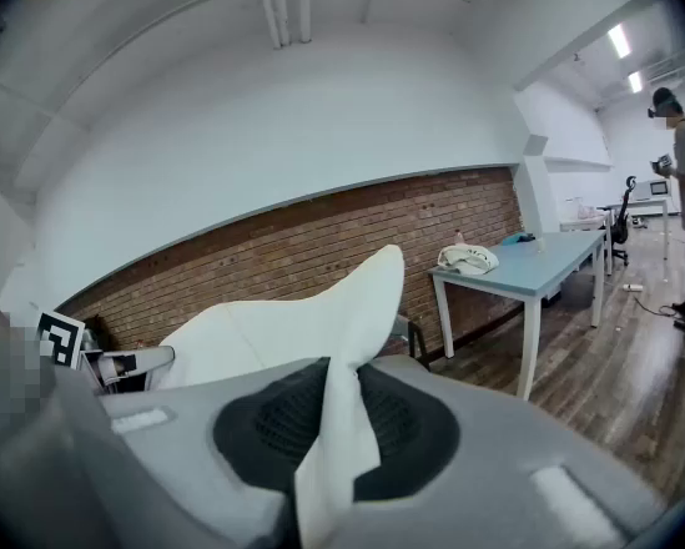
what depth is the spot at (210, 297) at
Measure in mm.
about 1140 mm

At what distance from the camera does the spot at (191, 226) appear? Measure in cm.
about 94.1 cm

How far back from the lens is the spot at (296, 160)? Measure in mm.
about 985 mm

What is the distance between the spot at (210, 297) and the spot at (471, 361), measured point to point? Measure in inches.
about 78.6 in

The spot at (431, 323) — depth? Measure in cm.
about 137.5 cm

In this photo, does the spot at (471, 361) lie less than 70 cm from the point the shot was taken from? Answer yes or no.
no

